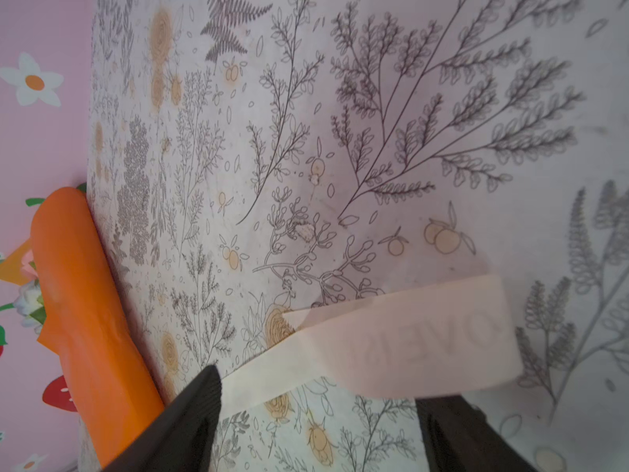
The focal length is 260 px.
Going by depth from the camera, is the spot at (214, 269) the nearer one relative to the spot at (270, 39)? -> no
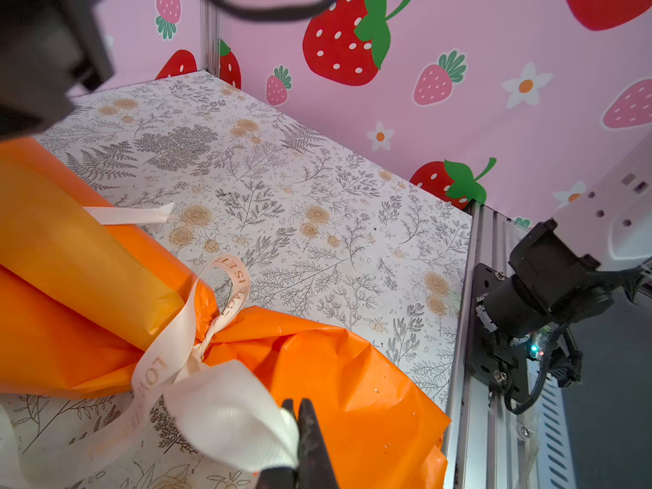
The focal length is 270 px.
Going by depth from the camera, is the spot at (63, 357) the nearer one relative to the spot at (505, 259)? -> yes
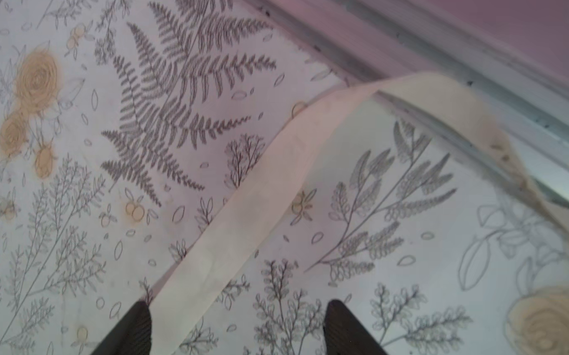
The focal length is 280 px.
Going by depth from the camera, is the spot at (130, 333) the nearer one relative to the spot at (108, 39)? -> yes
